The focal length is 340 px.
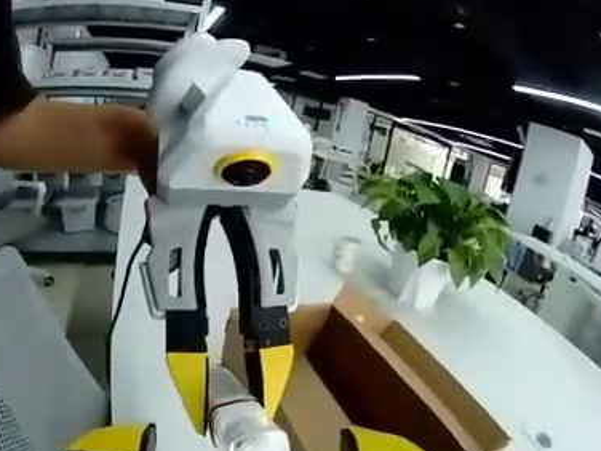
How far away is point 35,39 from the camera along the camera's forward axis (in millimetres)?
2040

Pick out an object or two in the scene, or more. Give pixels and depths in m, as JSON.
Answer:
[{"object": "potted plant", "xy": [437, 224], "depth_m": 0.663}]

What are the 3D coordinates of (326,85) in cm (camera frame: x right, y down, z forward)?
(58.6, -276.0, 627.1)

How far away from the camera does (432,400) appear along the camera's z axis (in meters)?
0.423

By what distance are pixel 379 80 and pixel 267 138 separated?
6.419 meters

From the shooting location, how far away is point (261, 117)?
0.138m

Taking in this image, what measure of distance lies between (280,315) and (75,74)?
11.849ft

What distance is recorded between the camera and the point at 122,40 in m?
2.695

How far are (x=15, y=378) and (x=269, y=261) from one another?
8.31 inches

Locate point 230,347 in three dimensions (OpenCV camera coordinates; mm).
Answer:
(-82, 147, 381)

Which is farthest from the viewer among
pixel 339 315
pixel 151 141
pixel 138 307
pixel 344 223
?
pixel 344 223

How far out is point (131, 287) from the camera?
53.8 cm

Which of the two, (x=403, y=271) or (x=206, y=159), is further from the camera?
(x=403, y=271)

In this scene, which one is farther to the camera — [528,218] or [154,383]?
[528,218]

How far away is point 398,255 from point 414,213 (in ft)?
0.389

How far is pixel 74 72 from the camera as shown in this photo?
8.544ft

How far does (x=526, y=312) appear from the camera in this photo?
0.928 metres

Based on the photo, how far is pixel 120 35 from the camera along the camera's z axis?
9.203 feet
